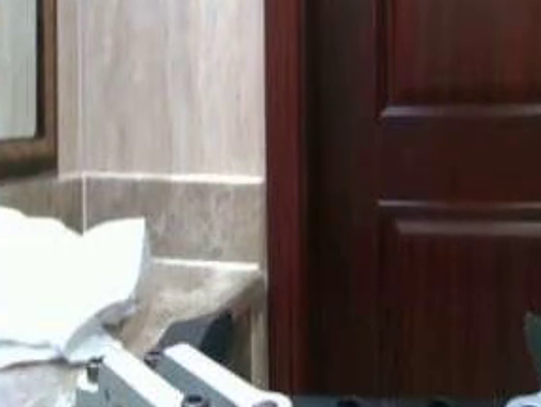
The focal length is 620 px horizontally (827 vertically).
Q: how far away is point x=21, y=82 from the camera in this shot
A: 130.4cm
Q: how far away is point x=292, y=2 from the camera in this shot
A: 110.0cm
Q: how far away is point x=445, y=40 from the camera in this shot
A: 113.4cm
